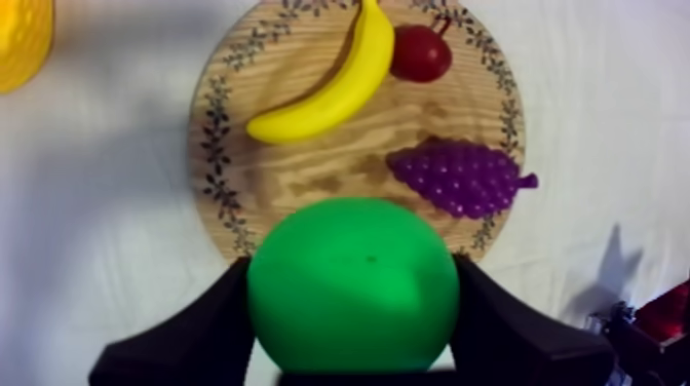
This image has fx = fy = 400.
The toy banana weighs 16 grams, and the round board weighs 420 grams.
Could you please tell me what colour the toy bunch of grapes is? Purple
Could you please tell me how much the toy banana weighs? The toy banana weighs 16 grams.
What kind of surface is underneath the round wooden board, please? A white cloth-like surface
does point (x=320, y=159) sit closer to the lens than point (x=584, y=90) does
Answer yes or no. yes
Which of the board @ (x=307, y=175) and the spot @ (x=354, y=284) is at the greater distance from the camera? board
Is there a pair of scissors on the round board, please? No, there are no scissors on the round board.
